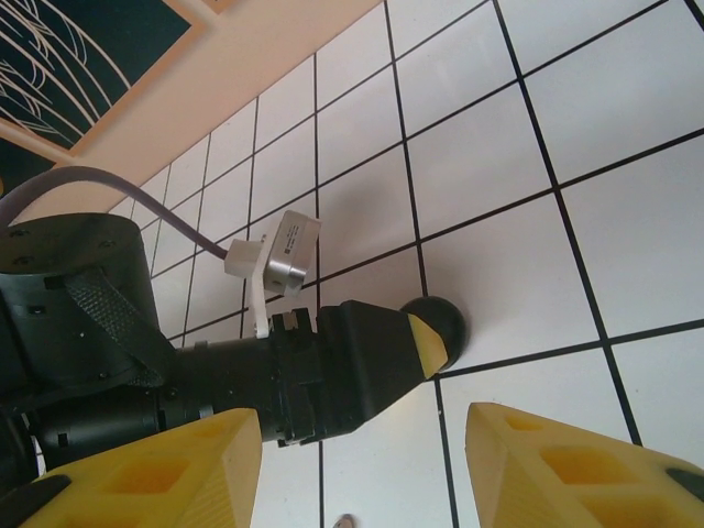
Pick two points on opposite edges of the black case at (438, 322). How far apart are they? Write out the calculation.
Actual size ~ 4.4 cm
Opposite edges: (422, 297), (460, 356)
Apparent size = sqrt((460 - 422)**2 + (356 - 297)**2) = 70 px
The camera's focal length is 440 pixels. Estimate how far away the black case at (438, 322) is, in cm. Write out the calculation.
Depth = focal length * actual size / apparent size = 440 * 4.4 / 70 = 27.7 cm
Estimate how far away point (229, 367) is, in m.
0.193
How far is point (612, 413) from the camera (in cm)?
21.5
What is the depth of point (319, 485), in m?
0.307
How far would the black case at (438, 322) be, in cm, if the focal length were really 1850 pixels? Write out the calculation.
Depth = focal length * actual size / apparent size = 1850 * 4.4 / 70 = 116.3 cm
